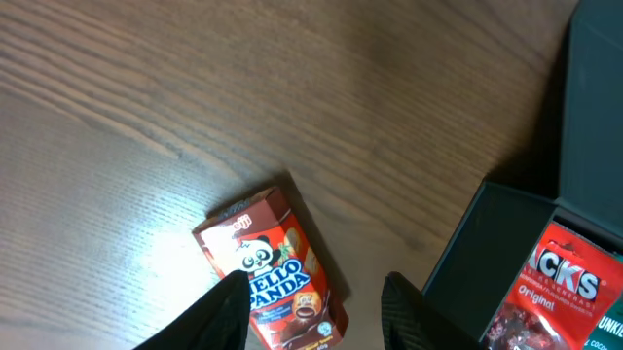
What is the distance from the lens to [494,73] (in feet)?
0.93

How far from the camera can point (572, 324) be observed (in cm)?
25.4

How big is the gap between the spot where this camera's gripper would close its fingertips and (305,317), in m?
0.18

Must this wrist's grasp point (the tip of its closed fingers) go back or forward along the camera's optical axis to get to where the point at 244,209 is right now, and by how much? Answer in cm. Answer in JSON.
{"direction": "forward", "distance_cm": 14.4}

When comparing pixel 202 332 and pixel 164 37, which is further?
pixel 164 37

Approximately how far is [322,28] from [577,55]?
0.22 m

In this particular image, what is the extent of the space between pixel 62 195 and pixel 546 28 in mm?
446

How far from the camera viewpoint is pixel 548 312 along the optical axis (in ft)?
0.84

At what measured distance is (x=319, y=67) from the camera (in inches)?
10.46

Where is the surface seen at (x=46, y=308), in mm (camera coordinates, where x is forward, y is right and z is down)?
(276, -236, 117)

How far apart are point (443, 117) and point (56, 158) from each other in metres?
0.33

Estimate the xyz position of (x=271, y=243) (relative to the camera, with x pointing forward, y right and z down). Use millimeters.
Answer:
(245, -33, 52)

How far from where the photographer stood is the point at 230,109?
10.38 inches

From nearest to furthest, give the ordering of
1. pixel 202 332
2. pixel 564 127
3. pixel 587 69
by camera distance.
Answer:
1. pixel 202 332
2. pixel 564 127
3. pixel 587 69

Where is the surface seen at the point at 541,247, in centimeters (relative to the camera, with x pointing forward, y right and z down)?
(26.2, 19.1, 6.0)

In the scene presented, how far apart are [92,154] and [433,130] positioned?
0.960 ft

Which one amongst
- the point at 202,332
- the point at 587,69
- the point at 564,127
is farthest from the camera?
the point at 587,69

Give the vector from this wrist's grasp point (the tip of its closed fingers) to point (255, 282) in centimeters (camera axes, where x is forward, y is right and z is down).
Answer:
(15.4, -4.5, 5.1)

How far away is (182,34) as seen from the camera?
0.819 feet

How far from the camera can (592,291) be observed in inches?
10.28

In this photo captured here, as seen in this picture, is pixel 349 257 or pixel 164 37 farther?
pixel 349 257

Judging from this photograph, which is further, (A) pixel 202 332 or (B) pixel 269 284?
(B) pixel 269 284

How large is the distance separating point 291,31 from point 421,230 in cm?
21.5

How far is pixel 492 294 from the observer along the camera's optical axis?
0.24m

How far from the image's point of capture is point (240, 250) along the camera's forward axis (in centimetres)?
24.3

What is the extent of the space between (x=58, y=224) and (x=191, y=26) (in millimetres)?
199

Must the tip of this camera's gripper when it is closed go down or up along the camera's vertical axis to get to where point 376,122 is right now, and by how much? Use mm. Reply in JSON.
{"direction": "up", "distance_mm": 81}
